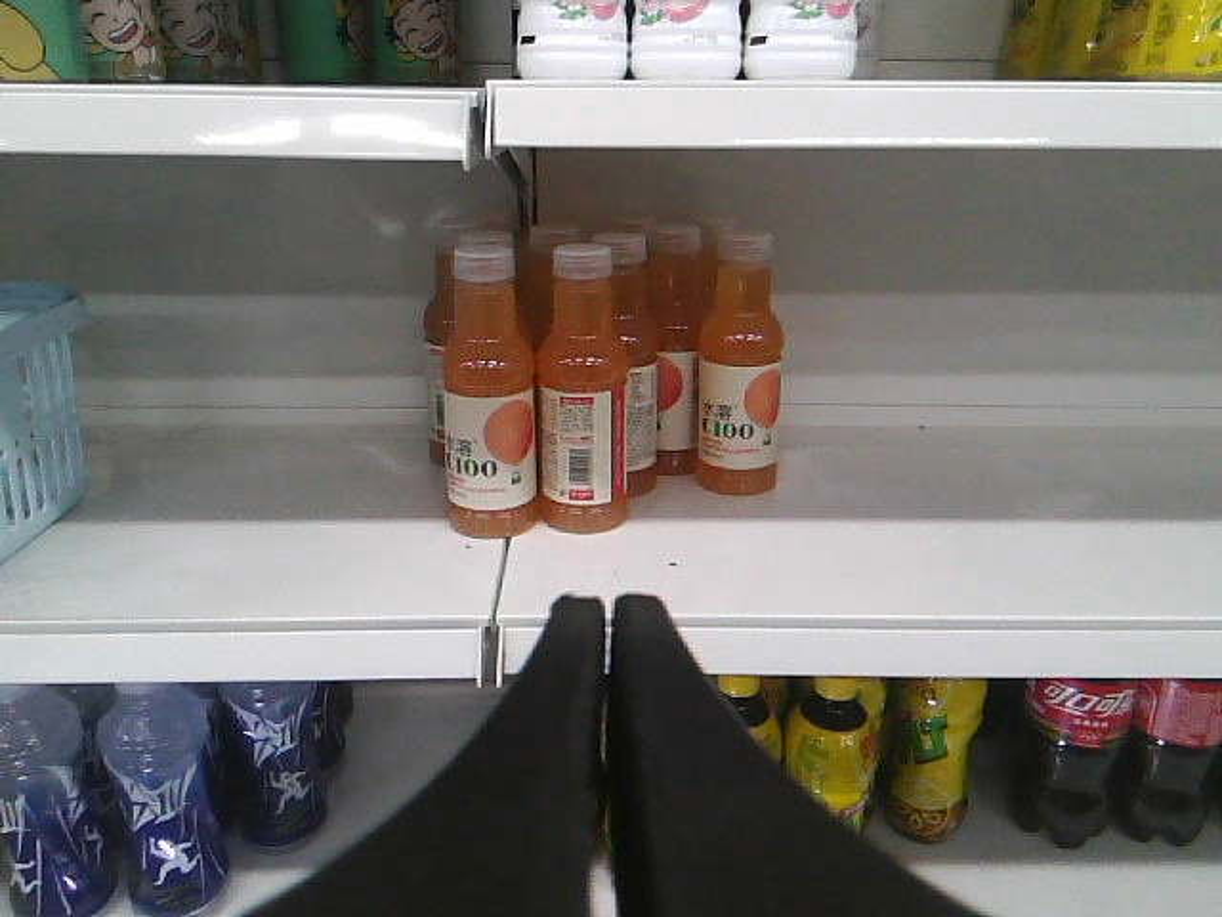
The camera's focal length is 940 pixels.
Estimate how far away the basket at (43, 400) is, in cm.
65.8
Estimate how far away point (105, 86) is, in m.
0.447
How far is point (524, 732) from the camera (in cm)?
8.4
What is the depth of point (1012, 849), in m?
0.787
